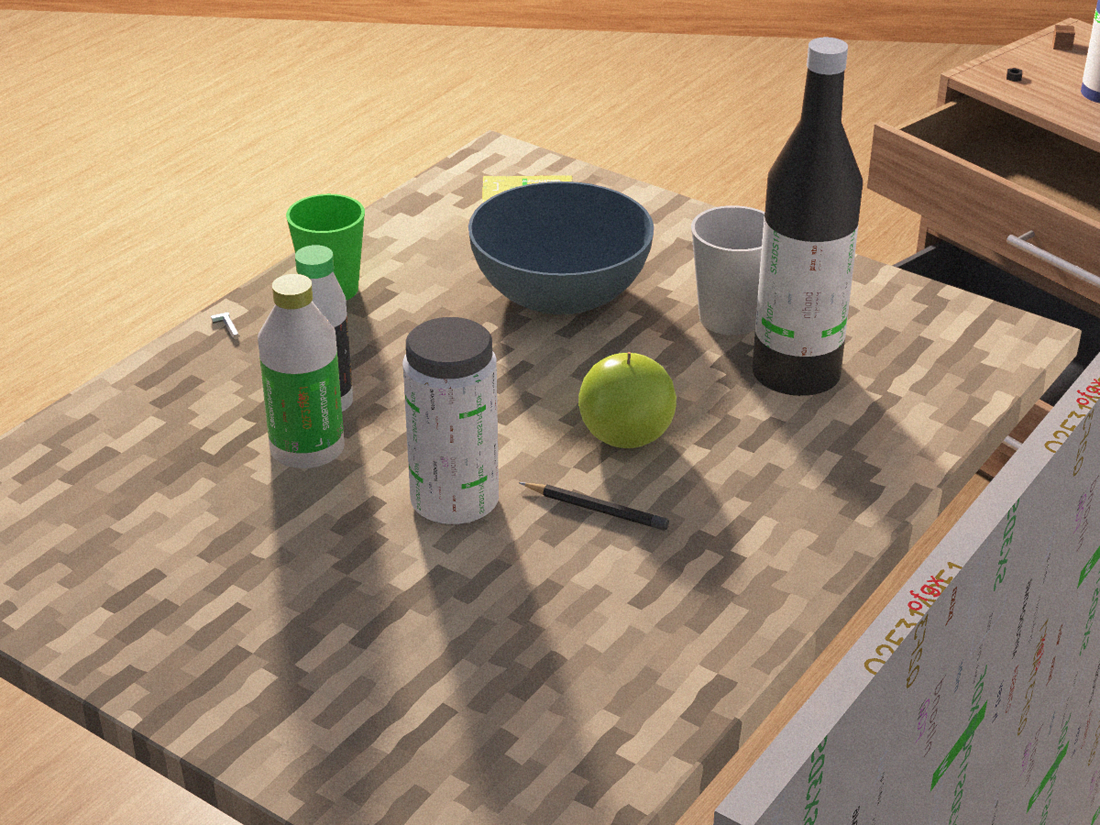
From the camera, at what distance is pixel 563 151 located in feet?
11.268

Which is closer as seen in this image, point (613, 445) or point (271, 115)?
point (613, 445)

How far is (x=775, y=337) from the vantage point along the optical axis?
152.8cm

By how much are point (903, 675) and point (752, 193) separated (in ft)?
7.759

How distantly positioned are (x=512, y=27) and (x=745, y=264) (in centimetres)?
241.9

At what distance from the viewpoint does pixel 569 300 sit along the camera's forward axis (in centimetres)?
159.9

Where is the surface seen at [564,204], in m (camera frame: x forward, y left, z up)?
(1.716, -0.013, 0.193)

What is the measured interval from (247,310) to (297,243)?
80 mm

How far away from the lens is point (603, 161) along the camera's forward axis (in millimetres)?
3403

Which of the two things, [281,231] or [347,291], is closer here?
[347,291]

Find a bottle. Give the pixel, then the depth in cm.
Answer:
[809,239], 146.2 cm

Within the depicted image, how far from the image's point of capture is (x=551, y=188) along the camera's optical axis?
1709 mm

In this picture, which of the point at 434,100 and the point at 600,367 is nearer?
the point at 600,367

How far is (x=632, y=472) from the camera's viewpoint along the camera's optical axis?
4.808 ft

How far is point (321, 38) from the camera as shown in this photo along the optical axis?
3834 millimetres

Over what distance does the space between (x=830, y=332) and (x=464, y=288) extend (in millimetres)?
356

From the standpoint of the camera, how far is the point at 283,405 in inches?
56.51

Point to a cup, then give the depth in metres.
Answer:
[727, 268], 1.576 metres

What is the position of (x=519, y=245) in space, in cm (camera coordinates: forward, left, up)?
(170.9, 2.8, 15.5)
